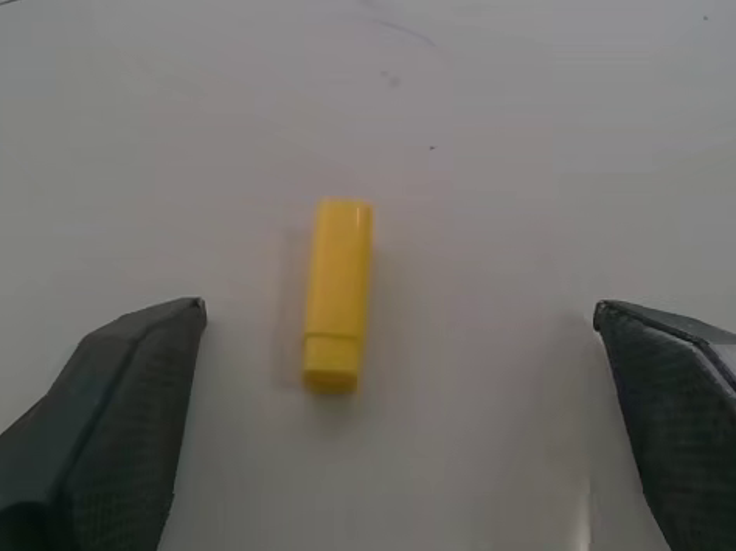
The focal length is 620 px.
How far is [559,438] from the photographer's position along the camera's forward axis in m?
0.098

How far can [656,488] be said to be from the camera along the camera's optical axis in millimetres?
82

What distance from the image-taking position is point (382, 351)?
0.104 metres

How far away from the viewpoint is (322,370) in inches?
3.57

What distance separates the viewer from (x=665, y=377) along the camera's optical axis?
0.080 m

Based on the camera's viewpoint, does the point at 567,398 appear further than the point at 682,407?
Yes

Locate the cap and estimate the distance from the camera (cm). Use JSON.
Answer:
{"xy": [336, 292], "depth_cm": 9.6}

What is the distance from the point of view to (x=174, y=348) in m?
0.084

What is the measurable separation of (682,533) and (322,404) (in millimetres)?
52

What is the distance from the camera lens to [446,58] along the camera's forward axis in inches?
5.63

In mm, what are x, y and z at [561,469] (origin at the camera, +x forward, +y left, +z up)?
(95, -30, -30)

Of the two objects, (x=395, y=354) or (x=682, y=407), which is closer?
(x=682, y=407)

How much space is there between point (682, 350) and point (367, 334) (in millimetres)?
48

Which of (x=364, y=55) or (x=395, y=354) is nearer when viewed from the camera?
(x=395, y=354)

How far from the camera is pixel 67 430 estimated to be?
0.198 ft

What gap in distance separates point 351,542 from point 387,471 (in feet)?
0.039

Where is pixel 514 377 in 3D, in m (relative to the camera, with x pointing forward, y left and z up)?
(0.103, -0.024, -0.017)
